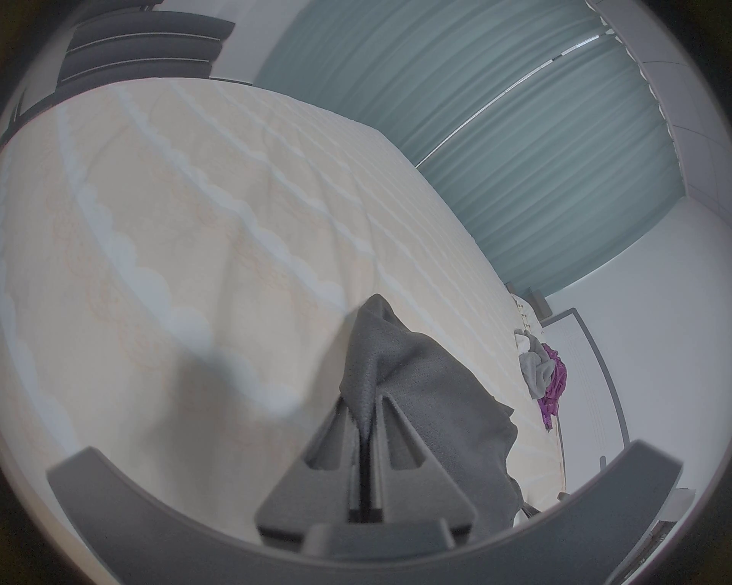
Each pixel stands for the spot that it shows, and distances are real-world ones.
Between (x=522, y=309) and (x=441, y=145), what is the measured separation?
51.45 inches

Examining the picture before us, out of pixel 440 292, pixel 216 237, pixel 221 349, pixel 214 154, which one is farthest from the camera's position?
pixel 440 292

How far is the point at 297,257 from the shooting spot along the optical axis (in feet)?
0.441

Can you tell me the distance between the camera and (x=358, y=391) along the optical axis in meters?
0.082

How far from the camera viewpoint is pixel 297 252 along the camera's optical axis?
13.6cm

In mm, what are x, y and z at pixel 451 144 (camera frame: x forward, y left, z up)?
(1103, -600, 1028)

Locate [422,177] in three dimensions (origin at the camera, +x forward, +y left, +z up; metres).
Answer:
(1.012, -0.331, 0.666)

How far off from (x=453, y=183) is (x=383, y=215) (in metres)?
1.354

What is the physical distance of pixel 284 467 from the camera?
2.71 inches

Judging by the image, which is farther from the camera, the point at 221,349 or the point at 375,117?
the point at 375,117

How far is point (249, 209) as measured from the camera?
123 mm

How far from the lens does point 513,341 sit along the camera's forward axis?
0.563 m

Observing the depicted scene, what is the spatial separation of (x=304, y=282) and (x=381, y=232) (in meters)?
0.152

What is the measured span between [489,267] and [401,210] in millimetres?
982

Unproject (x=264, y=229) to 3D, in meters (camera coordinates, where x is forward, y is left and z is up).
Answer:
(0.125, 0.070, 0.045)

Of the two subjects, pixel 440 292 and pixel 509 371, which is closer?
pixel 440 292

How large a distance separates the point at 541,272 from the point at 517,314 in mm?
850

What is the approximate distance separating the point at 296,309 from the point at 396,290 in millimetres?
115

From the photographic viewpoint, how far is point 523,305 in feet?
4.058

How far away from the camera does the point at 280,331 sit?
0.102 m

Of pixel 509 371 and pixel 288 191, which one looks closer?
pixel 288 191

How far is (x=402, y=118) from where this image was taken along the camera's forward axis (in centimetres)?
108.5

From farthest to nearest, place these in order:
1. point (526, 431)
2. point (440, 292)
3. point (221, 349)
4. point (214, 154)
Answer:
point (526, 431) > point (440, 292) > point (214, 154) > point (221, 349)
